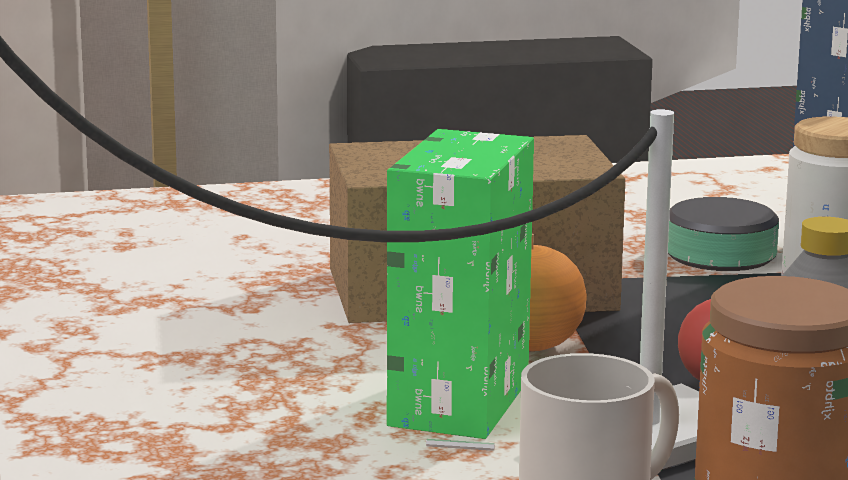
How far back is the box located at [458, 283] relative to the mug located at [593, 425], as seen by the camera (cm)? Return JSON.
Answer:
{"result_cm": 15.3}
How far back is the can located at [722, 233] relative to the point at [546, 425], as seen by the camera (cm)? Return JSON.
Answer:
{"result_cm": 45.8}
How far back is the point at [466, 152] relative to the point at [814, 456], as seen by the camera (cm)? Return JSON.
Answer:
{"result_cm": 19.6}
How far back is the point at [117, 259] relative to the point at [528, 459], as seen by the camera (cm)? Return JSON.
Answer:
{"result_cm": 47.1}
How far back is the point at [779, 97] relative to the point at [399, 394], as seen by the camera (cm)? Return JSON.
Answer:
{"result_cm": 477.2}
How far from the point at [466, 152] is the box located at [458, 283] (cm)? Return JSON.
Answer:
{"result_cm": 8.3}
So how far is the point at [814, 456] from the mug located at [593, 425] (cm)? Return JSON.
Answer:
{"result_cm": 11.1}
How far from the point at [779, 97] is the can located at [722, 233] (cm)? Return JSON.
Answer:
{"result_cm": 458.7}
